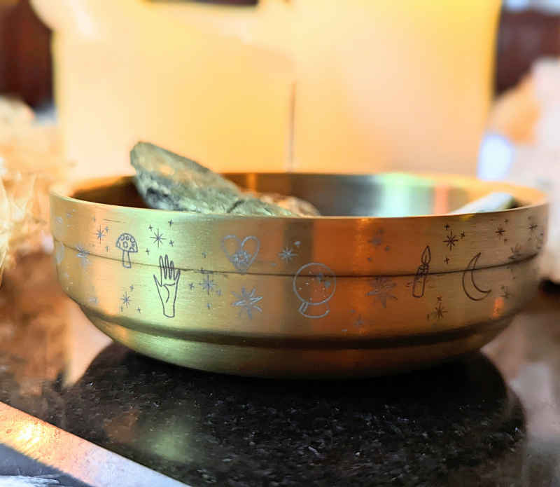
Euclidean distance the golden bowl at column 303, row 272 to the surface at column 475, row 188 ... 10cm
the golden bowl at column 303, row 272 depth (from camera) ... 18cm
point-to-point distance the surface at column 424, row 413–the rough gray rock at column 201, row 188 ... 8cm
